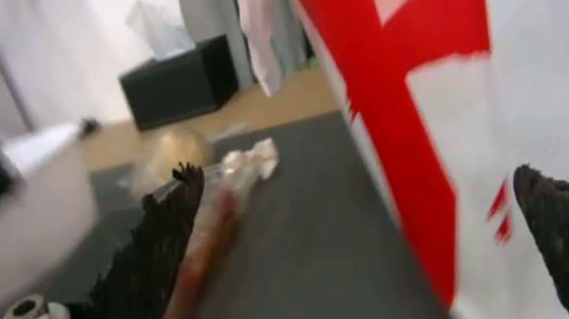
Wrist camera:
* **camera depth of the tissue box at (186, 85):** 76.8cm
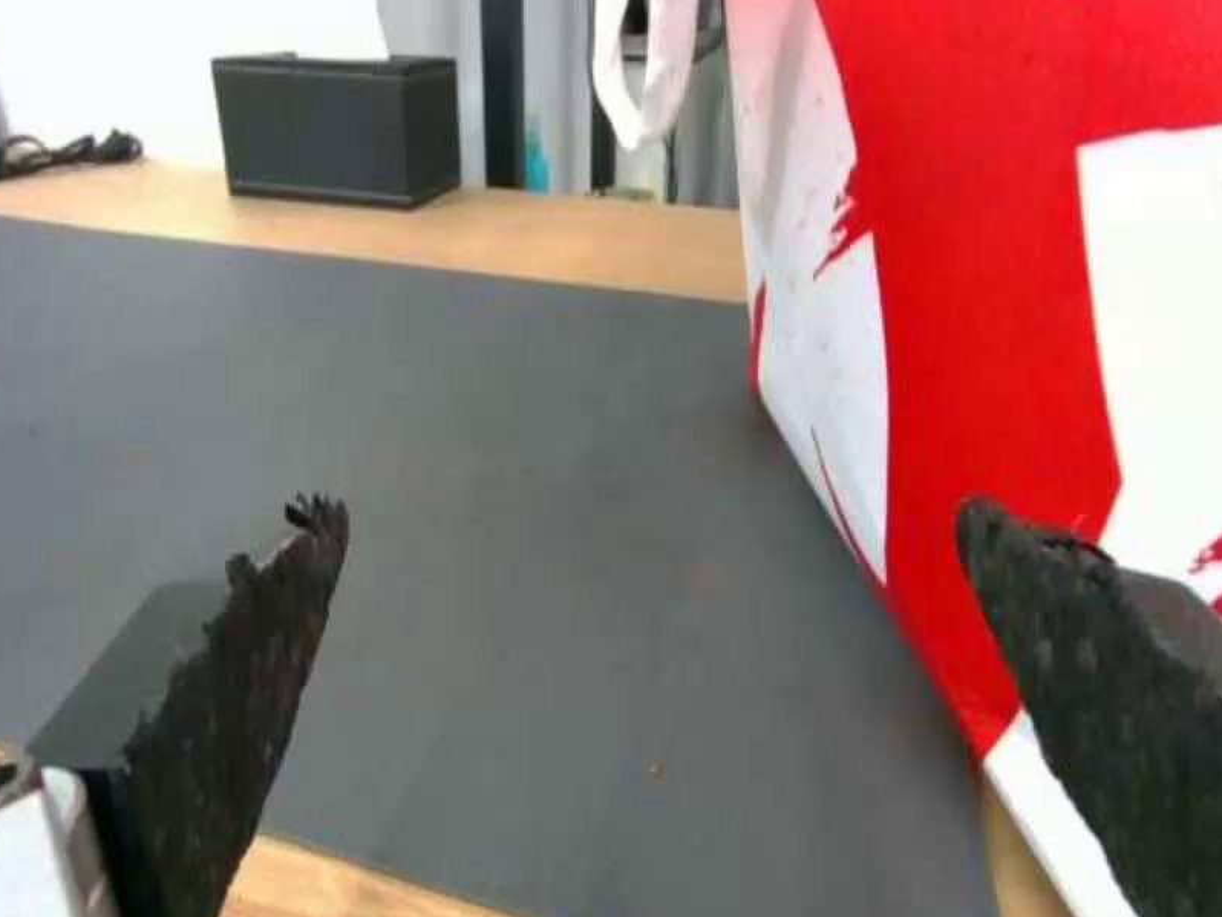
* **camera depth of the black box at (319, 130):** 70.6cm
